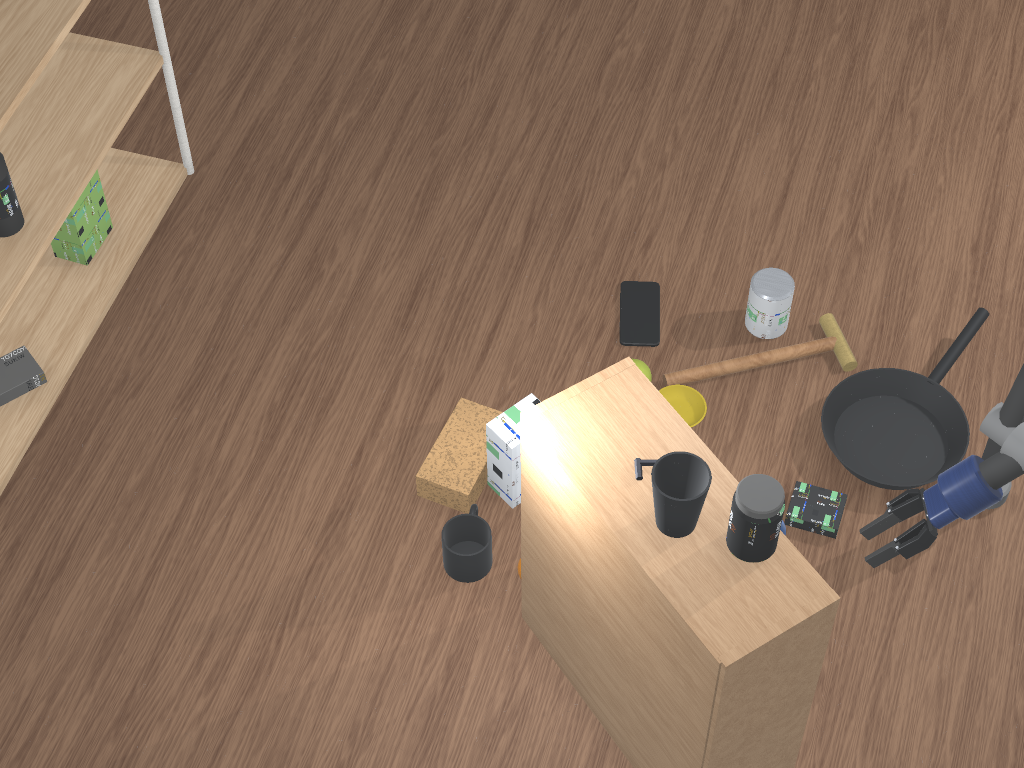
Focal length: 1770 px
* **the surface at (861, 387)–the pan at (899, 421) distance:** 0.08m
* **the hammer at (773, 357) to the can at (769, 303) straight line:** 0.09m
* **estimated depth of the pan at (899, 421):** 2.94m
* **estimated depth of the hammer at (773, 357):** 3.00m
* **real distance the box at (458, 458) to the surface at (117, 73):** 0.91m
